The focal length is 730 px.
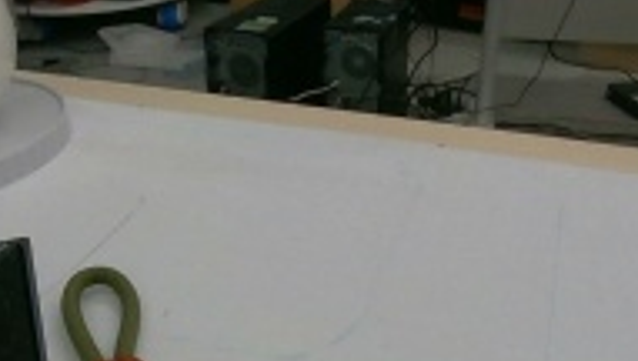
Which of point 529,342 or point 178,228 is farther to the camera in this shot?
point 178,228

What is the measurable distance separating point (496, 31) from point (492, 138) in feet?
4.678

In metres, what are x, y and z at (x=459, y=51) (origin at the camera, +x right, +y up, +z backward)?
(0.474, 0.432, -2.511)

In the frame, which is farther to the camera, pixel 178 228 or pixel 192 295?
pixel 178 228

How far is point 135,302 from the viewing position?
286mm

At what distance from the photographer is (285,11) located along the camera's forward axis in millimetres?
1840

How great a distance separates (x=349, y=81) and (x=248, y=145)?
1395mm

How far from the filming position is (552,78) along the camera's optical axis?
238.5 cm

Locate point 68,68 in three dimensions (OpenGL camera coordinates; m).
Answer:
(-0.876, 0.388, -2.559)

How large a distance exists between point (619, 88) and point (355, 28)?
92.3cm

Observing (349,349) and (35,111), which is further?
(35,111)

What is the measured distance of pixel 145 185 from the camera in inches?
15.14

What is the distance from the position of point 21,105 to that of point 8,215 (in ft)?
0.377

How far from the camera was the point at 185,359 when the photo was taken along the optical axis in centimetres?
26.4

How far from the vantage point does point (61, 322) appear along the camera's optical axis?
0.283 m

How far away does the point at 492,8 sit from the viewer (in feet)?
5.863

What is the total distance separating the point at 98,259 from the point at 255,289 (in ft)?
0.248

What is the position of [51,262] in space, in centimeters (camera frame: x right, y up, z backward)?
(-12.0, -3.7, -32.1)

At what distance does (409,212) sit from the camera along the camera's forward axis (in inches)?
14.10

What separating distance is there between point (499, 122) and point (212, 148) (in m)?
1.750

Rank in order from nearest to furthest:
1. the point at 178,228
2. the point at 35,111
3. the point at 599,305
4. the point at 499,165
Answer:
the point at 599,305 < the point at 178,228 < the point at 499,165 < the point at 35,111

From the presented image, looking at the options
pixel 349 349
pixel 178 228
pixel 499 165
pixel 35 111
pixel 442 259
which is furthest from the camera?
pixel 35 111

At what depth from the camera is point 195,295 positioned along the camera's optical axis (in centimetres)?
29.8
